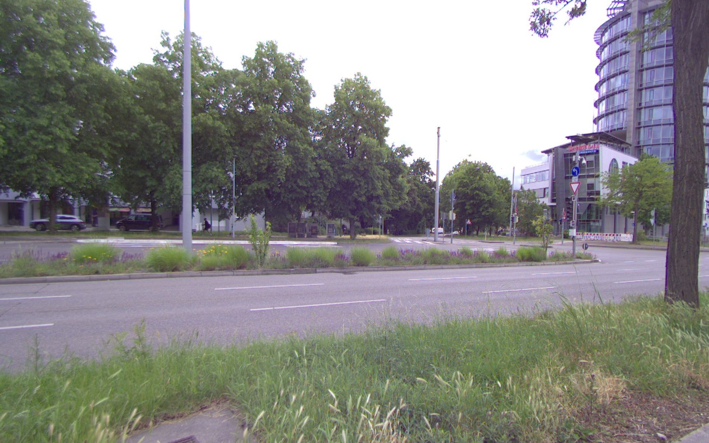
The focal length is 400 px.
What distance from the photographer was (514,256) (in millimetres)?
20425

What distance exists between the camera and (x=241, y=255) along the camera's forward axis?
14.2 metres

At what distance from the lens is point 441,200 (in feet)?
252

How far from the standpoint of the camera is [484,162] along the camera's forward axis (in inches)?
2920

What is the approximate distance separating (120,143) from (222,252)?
20.5 meters

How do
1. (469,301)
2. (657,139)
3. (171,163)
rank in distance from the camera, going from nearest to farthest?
1. (469,301)
2. (171,163)
3. (657,139)

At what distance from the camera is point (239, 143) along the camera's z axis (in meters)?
33.4

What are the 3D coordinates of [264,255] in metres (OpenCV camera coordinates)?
(-3.57, 1.30, 15.82)

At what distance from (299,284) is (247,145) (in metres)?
25.4

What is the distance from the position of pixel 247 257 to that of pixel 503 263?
39.7ft

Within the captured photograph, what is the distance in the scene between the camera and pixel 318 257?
49.6 feet

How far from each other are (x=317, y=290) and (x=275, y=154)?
75.5 ft

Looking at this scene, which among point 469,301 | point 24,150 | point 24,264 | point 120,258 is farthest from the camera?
point 24,150

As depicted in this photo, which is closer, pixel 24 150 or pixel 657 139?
pixel 24 150

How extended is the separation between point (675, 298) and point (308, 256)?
1125 cm

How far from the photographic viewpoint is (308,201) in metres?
37.9

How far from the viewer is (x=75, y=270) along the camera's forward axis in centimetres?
1160

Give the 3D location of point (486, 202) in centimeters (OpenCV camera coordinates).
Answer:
(2004, -275, 6089)

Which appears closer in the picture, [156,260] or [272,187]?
[156,260]

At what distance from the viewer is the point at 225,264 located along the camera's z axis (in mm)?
13511

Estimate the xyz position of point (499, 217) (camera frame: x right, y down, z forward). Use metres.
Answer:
(22.13, -0.59, 61.12)

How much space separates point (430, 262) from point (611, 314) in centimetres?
1199

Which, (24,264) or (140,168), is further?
(140,168)
